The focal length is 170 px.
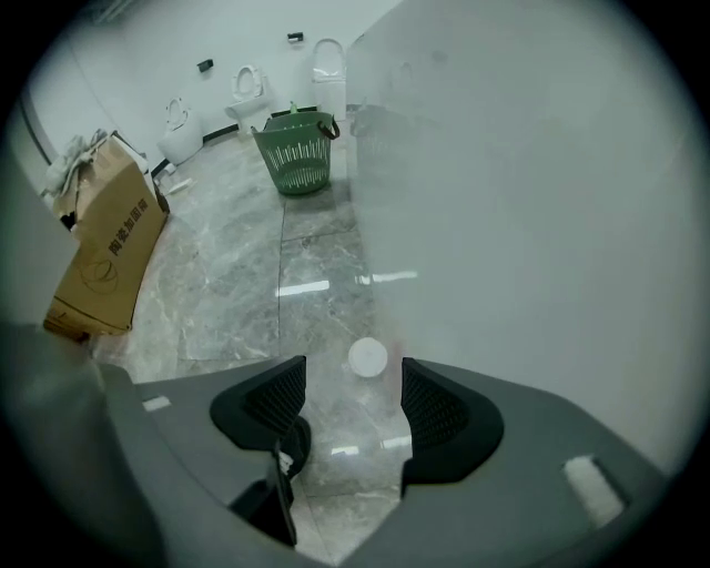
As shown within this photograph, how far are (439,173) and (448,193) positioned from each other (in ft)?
0.068

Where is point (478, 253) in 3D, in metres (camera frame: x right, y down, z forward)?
(0.081, -0.016, 0.095)

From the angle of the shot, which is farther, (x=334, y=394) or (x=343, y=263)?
(x=343, y=263)

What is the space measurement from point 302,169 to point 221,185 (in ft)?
2.158

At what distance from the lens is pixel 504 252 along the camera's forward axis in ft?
0.246

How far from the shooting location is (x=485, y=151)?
6.8cm

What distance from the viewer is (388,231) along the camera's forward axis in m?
0.277

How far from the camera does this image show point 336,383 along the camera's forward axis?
377 mm

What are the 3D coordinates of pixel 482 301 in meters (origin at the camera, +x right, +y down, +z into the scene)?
(0.086, 0.016, 0.098)

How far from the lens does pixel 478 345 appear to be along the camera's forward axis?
0.105 m

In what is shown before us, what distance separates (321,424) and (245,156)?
5.398 feet

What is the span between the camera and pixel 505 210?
68 mm

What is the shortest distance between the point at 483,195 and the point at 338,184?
80.0cm

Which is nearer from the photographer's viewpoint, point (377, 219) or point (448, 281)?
point (448, 281)

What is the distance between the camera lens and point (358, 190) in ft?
1.600

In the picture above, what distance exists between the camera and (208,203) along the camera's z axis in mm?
715

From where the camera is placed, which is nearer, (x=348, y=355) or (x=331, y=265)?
(x=348, y=355)
